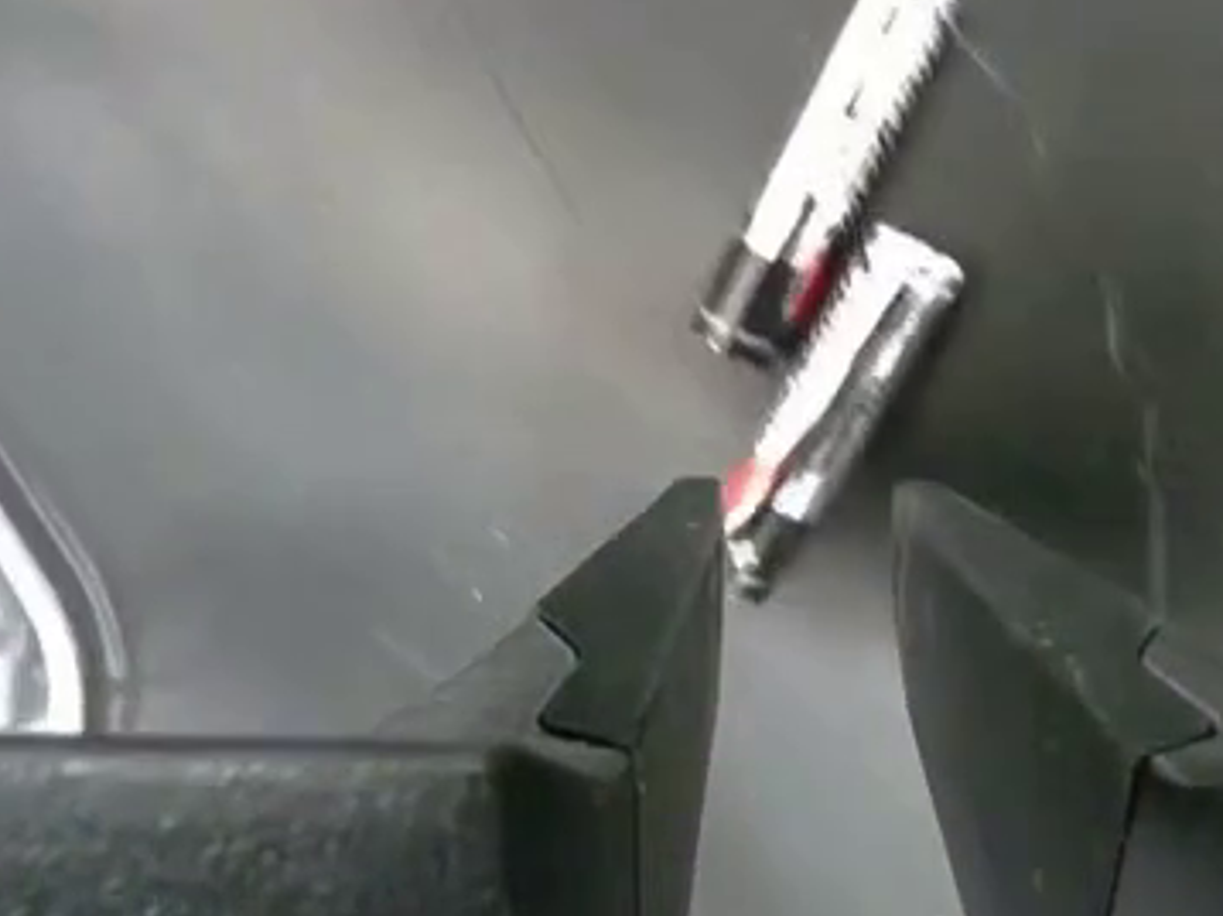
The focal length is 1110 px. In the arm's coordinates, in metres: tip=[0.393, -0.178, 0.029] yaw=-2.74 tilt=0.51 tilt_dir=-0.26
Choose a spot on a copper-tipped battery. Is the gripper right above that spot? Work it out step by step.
Copper-tipped battery: at (773, 281)
Spot straight below the gripper: (859, 513)
Gap right in the picture ≈ -0.009 m
Gap up in the picture ≈ 0.025 m
Picture right, in the arm's axes = (cos(yaw), sin(yaw)) = (cos(-2.74), sin(-2.74)) = (-0.920, -0.391)
Picture up, in the arm's axes = (-sin(yaw), cos(yaw)) = (0.391, -0.920)
Move = gap right × picture right + gap up × picture up = -0.009 × (-0.920, -0.391) + 0.025 × (0.391, -0.920) = (0.018, -0.019) m
Target = tip + move = (0.393, -0.178) + (0.018, -0.019) = (0.411, -0.197) m
Length of the move = √(0.018² + (-0.019)²) = 0.026 m
Lined up (within 0.02 m)? 0.026 ≥ 0.02, so no
